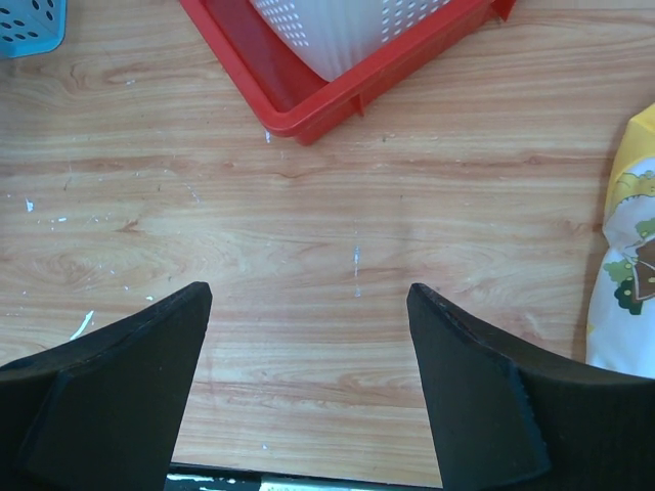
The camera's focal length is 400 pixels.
Q: So which is further, the surface at x=530, y=36 or the surface at x=130, y=117?
A: surface at x=130, y=117
Q: In terms of depth, which comes first from the camera: the red tray seen at x=307, y=113 or the surface at x=516, y=192?
A: red tray seen at x=307, y=113
Q: is the surface at x=201, y=75 nearer to camera compared to the surface at x=514, y=210
A: no
Q: Can you measure the bare wooden table seen at x=339, y=215 to the surface at x=562, y=317, in meters? Number only.
A: 0.193
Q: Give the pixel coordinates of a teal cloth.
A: no teal cloth in view
Q: Find a yellow printed cloth. Give the pixel, then the depth in meters.
A: x=629, y=266, 0.266 metres
